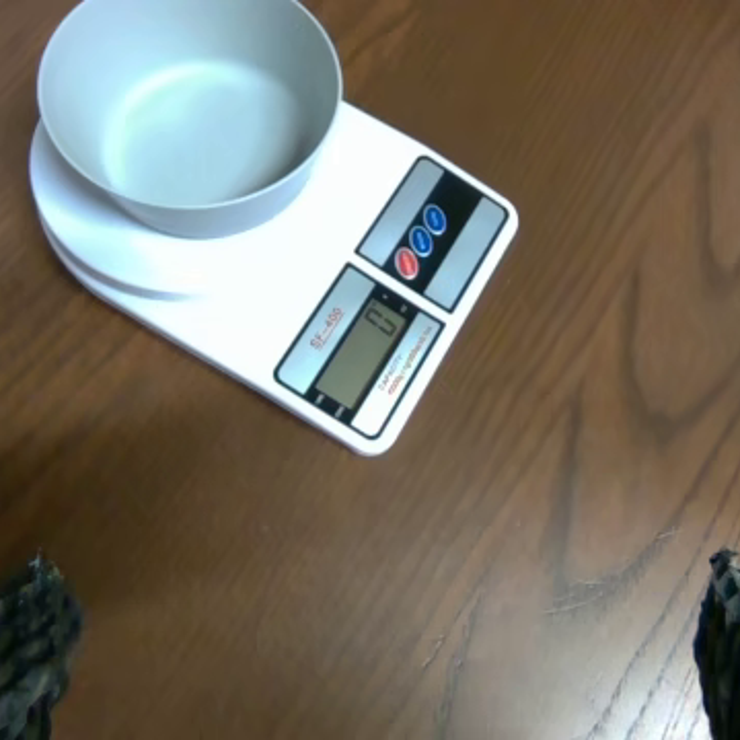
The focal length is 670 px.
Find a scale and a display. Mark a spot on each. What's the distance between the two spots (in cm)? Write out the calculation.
Scale: at (317, 301), depth ≈ 31.2 cm
Display: at (358, 358), depth ≈ 31.0 cm
Gap across the image ≈ 3.3 cm
Depth gap = 31.2 − 31.0 = 0.2 cm
Total distance = √(gap across the image² + depth gap²) = √(3.3² + 0.2²) = 3.3 cm
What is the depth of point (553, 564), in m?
0.308
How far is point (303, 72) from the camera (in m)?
0.302
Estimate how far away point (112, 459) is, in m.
0.300
